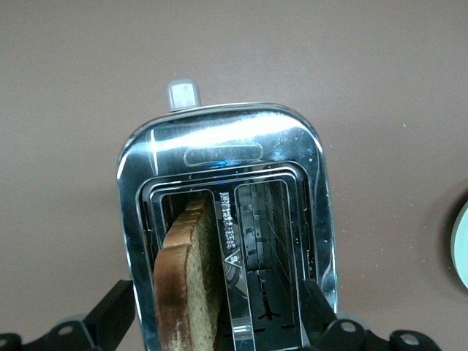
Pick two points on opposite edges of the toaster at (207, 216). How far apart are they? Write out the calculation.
Physical size ~ 14.8 cm
Edges: (123, 225), (330, 205)
Size in the image = sqrt((330 - 123)**2 + (225 - 205)**2) = 208 px
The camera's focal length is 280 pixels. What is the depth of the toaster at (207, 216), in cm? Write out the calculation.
Depth = focal length * physical size / size in the image = 280 * 14.8 / 208 = 19.9 cm
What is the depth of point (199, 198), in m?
0.245
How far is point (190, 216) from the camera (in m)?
0.227
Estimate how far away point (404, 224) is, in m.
0.400
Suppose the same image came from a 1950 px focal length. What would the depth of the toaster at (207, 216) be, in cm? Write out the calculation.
Depth = focal length * physical size / size in the image = 1950 * 14.8 / 208 = 138.8 cm
